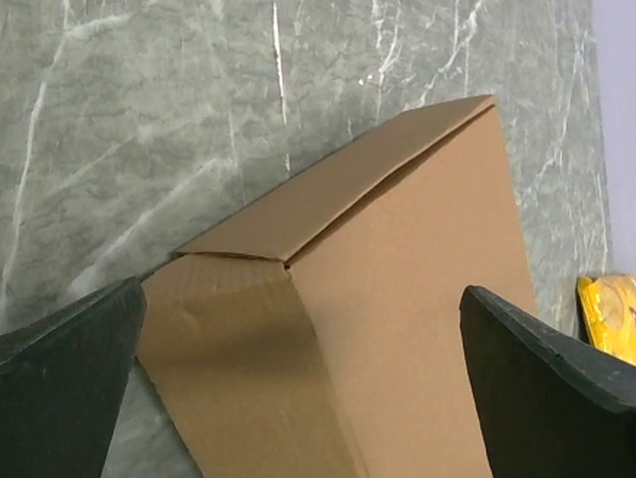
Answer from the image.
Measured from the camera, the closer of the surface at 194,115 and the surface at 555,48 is the surface at 194,115.
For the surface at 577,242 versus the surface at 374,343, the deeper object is the surface at 577,242.
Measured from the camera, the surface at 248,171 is 268 mm away.
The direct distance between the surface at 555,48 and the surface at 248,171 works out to 478 mm.
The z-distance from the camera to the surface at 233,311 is 189 mm.
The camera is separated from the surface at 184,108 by 243 mm.
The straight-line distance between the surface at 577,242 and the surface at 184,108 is 523 mm.
